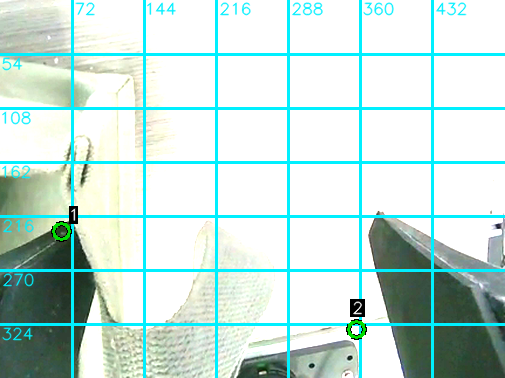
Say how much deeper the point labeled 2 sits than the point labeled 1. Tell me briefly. About 14.0 in.
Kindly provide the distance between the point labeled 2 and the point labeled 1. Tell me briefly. My estimate is 16.2 in.
